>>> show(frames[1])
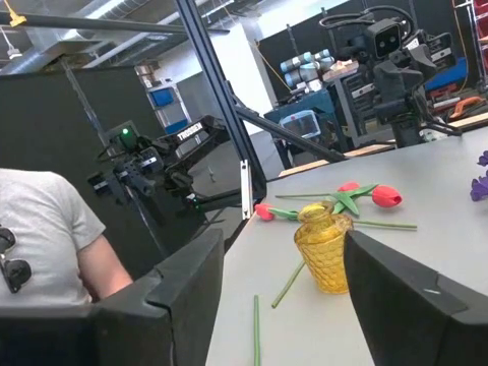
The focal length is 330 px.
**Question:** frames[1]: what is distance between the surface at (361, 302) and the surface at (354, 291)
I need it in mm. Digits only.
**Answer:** 5

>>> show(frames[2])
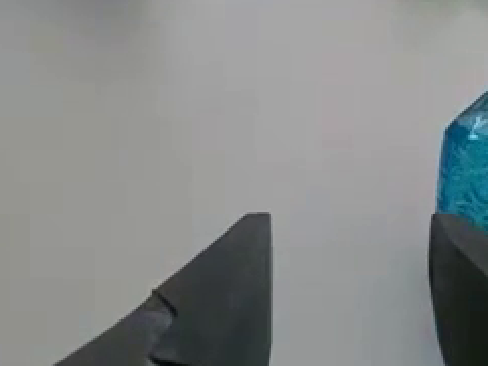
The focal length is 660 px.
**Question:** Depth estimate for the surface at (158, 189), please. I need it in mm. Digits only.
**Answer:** 348

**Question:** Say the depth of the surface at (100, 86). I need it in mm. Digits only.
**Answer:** 435

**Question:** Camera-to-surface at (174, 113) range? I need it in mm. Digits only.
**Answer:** 408

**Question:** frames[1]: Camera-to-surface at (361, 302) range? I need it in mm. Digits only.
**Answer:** 91

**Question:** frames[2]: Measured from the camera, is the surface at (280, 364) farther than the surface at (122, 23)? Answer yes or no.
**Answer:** no

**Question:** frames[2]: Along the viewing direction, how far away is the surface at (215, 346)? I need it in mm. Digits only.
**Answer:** 66

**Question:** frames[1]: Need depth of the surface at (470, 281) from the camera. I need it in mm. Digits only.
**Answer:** 316

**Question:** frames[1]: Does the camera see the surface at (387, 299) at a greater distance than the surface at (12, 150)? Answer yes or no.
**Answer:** no

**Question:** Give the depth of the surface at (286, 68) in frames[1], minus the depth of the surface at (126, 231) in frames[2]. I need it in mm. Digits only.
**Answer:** 2306

